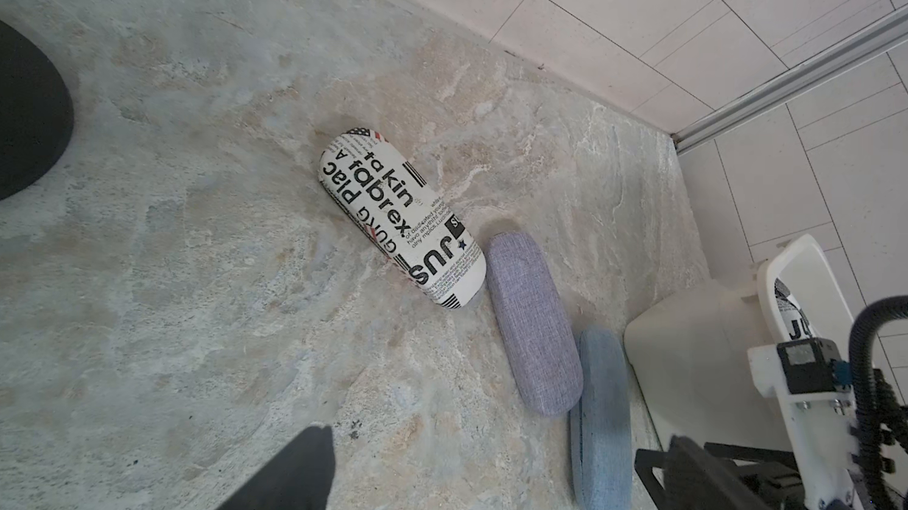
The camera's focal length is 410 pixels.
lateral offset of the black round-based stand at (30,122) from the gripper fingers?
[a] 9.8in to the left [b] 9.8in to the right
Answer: [a]
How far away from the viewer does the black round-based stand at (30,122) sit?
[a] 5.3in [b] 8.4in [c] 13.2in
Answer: [b]
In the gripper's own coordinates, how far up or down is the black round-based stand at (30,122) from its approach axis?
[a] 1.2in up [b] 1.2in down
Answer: [a]
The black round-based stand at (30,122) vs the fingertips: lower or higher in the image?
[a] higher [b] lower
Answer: [a]
